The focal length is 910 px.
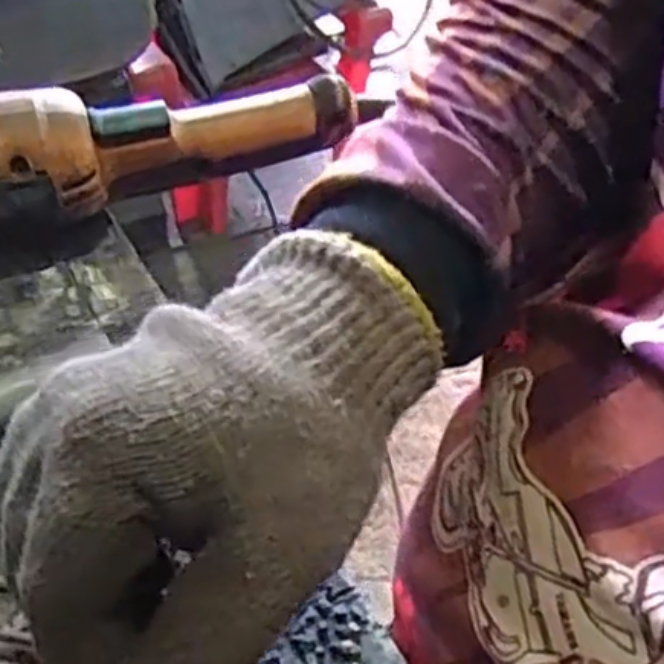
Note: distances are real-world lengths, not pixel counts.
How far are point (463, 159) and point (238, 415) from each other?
114 mm

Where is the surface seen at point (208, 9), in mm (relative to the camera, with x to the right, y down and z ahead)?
(-196, -505, 1405)

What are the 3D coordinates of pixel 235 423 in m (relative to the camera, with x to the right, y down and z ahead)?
(-0.024, 0.022, 0.221)

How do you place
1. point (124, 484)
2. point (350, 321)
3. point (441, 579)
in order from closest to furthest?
point (124, 484) < point (350, 321) < point (441, 579)

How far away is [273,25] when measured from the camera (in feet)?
4.932

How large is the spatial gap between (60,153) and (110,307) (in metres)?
0.072

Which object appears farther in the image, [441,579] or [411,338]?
[441,579]

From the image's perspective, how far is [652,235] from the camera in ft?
0.932

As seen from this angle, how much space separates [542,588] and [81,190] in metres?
0.257

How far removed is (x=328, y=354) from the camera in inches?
9.50

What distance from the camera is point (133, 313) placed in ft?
1.344

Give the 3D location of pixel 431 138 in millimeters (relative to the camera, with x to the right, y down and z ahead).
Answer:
(30, -60, 284)

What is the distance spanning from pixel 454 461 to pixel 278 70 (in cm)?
135.7

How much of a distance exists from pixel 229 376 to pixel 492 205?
105 millimetres

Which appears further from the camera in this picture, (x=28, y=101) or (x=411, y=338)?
(x=28, y=101)

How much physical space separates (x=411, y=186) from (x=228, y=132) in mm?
186

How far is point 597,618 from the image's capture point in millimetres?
239

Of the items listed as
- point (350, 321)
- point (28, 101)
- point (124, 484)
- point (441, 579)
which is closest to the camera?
point (124, 484)

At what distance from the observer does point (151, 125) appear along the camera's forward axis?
1.350 feet

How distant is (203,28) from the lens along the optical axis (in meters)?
1.427

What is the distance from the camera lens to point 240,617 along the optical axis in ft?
0.726

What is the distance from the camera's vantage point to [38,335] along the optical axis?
1.300 feet

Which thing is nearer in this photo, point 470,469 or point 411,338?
point 411,338
